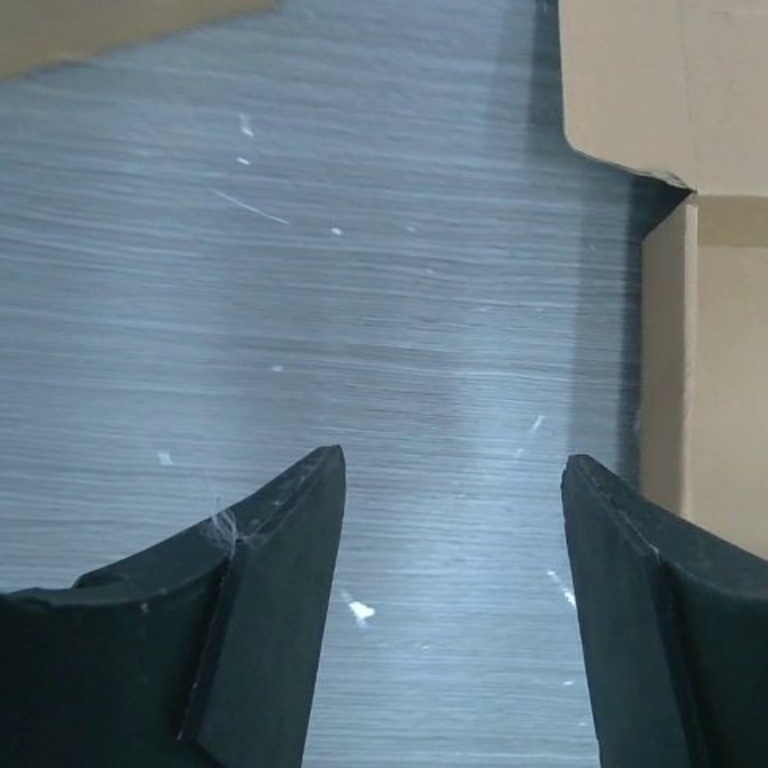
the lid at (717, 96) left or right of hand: right
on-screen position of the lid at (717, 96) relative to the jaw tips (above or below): above
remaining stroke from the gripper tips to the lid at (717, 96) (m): 0.209
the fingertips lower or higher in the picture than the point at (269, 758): higher
